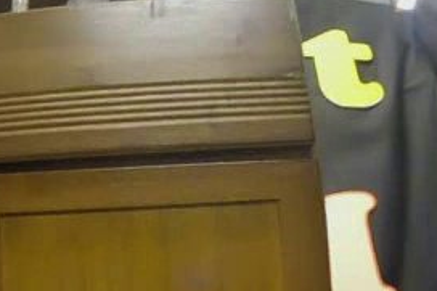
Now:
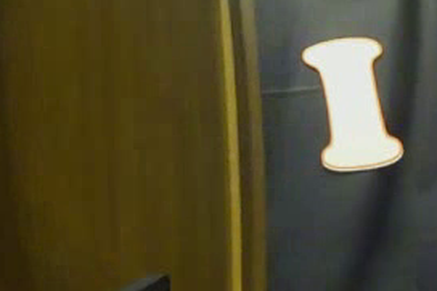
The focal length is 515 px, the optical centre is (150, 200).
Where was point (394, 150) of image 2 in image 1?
out of view
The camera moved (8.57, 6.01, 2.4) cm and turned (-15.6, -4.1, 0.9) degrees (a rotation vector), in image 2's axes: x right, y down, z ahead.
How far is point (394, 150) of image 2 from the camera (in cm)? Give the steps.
Same point in image 1: out of view, so can't triangulate
Depth by eye: about 101.2 cm
